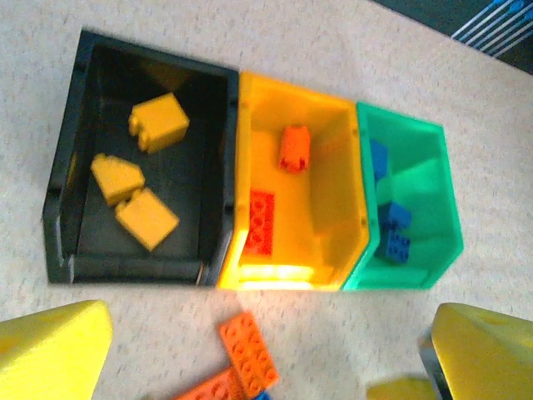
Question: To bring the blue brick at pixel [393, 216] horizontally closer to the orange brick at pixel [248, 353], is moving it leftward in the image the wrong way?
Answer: no

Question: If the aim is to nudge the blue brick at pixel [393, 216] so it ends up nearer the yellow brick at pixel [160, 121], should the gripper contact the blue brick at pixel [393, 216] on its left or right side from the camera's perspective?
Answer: right

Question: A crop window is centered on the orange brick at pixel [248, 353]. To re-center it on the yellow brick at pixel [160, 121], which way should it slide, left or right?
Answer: left

